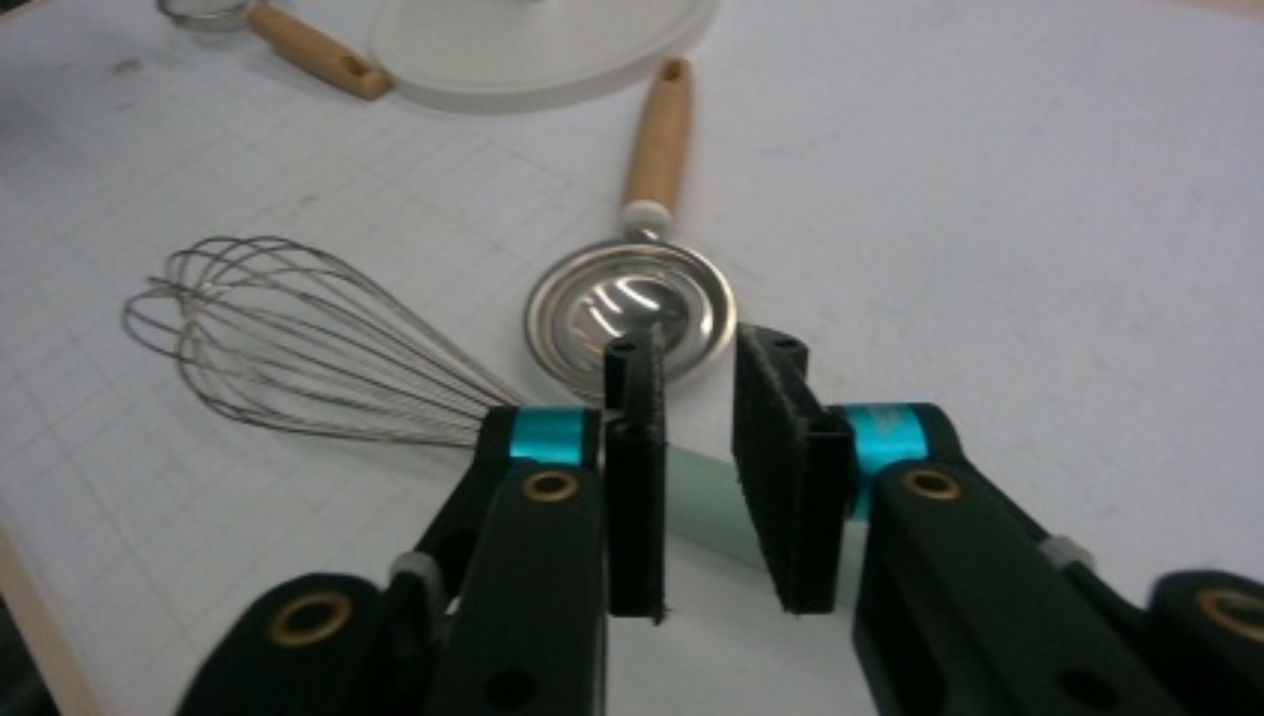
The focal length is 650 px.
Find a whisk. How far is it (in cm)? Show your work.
Pixel: (308, 356)
Edge pixels: (268, 425), (377, 283)
Size in the image = √((377 − 268)² + (425 − 283)²) = 179 px
Physical size ≈ 7.0 cm
Distance = focal length × physical size / size in the image = 650 × 7.0 / 179 = 25.4 cm
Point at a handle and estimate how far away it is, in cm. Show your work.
Pixel: (657, 171)
Edge pixels: (638, 140), (685, 149)
Size in the image = √((685 − 638)² + (149 − 140)²) = 48 px
Physical size ≈ 2.0 cm
Distance = focal length × physical size / size in the image = 650 × 2.0 / 48 = 27.1 cm
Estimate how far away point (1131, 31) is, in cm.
30.7
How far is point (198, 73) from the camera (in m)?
0.405
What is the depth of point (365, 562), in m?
0.198
